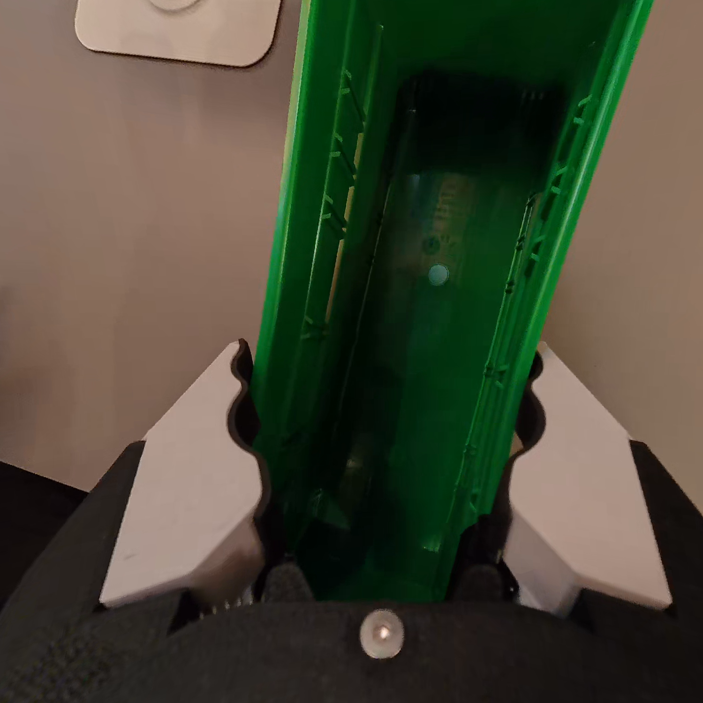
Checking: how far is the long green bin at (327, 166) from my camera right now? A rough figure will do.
6 inches.
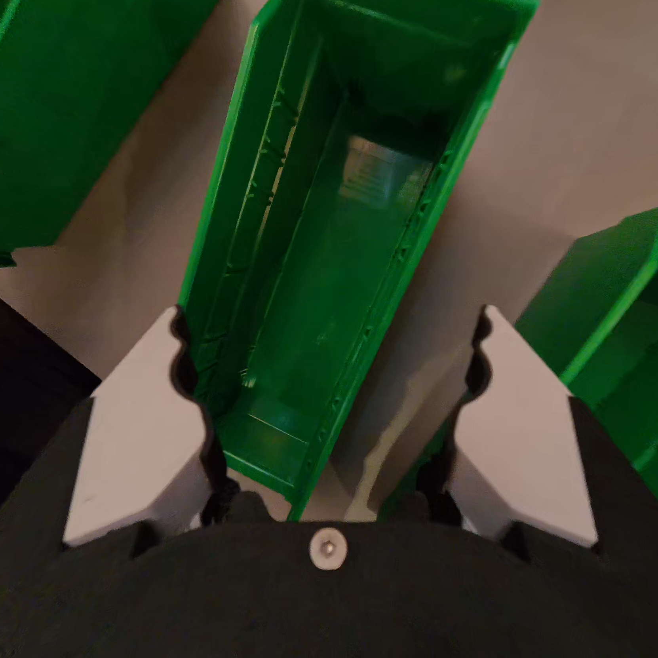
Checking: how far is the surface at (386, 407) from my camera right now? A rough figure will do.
10 inches.
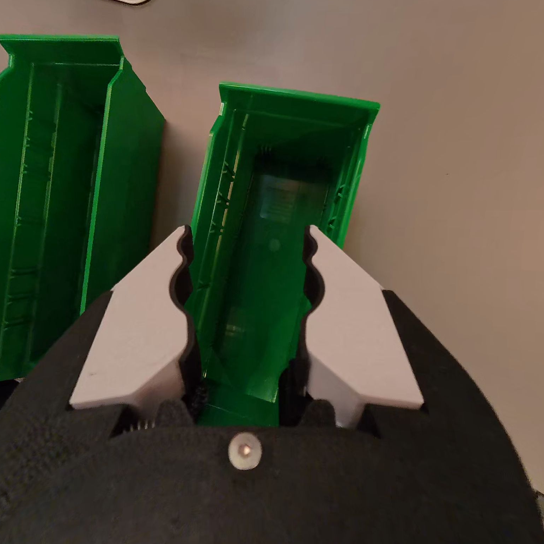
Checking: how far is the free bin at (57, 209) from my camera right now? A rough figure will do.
10 inches.
